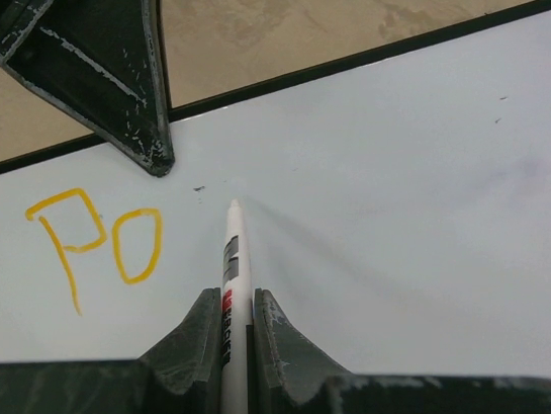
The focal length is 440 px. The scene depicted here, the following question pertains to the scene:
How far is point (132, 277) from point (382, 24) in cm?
34.6

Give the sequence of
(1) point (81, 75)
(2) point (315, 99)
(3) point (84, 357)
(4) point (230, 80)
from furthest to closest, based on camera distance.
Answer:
1. (4) point (230, 80)
2. (3) point (84, 357)
3. (2) point (315, 99)
4. (1) point (81, 75)

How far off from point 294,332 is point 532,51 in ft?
0.586

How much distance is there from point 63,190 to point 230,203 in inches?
3.07

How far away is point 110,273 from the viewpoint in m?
0.212

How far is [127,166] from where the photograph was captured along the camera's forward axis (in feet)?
0.653

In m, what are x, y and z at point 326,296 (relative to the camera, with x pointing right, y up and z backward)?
(0.026, -0.046, -0.227)

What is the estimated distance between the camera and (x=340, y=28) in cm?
43.2

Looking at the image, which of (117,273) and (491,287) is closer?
(117,273)

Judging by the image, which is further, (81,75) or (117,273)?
(117,273)

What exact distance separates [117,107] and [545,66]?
0.622 feet

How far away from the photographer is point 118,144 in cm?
18.9

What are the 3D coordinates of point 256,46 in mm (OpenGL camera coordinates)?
(-20, 156, -433)

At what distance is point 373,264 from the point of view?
0.225 metres

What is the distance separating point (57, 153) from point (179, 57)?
27.1 centimetres

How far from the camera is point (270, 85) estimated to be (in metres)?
0.195

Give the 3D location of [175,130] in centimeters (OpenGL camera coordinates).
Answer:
(-4.5, 3.5, -19.7)

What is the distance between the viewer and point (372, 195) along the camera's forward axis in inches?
8.45

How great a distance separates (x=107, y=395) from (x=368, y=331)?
0.220 m

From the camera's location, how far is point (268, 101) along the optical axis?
7.77 inches

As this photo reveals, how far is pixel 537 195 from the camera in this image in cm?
22.3

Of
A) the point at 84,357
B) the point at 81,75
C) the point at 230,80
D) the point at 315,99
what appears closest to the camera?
the point at 81,75
